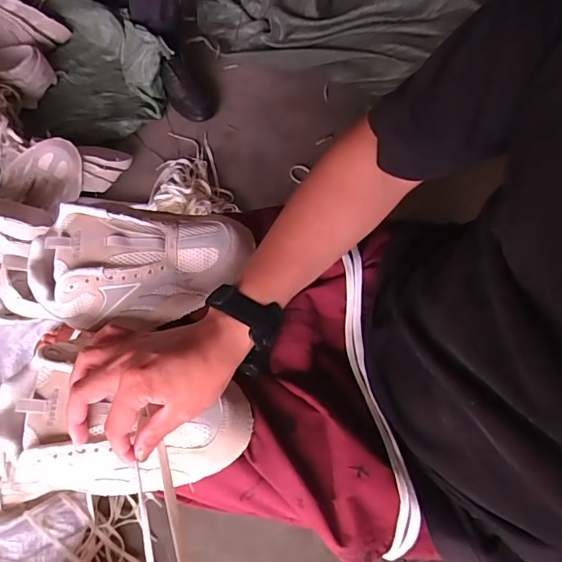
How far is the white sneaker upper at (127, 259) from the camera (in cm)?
47.4
